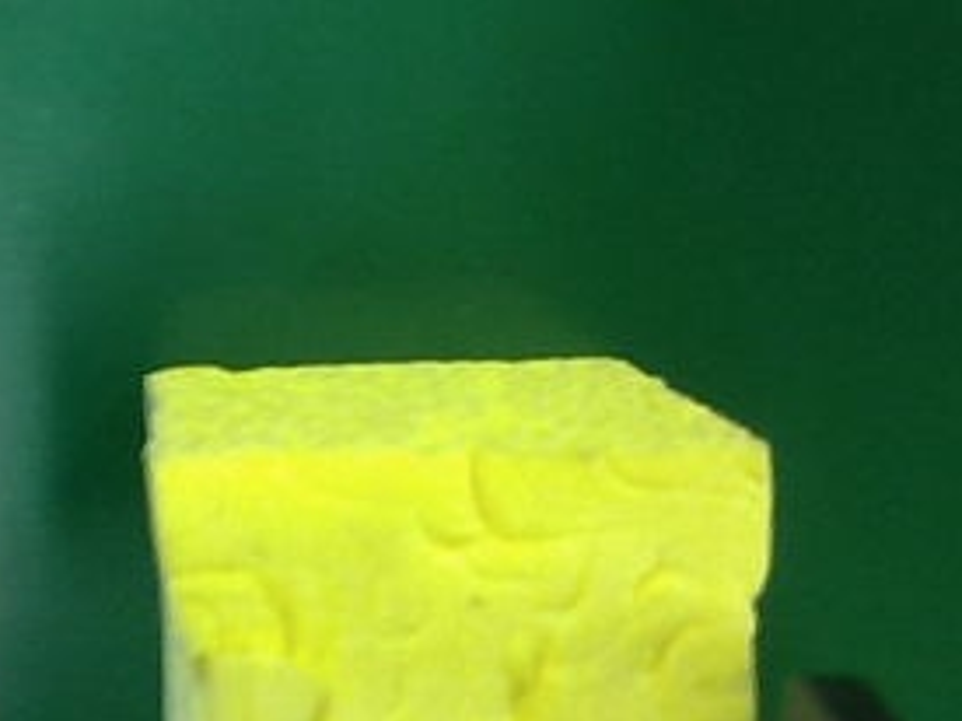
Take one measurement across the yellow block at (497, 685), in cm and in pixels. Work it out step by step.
Real size: about 5.6 cm
Edge pixels: (165, 694), (756, 678)
Apparent size = sqrt((756 - 165)^2 + (694 - 678)^2) = 591 px
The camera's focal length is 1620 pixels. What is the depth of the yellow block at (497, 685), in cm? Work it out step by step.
Distance from the camera = focal length * real size / apparent size = 1620 * 5.6 / 591 = 15.4 cm
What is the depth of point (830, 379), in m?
0.208
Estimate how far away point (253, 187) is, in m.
0.206
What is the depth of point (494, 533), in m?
0.149
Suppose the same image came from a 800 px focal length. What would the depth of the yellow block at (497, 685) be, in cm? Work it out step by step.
Distance from the camera = focal length * real size / apparent size = 800 * 5.6 / 591 = 7.6 cm
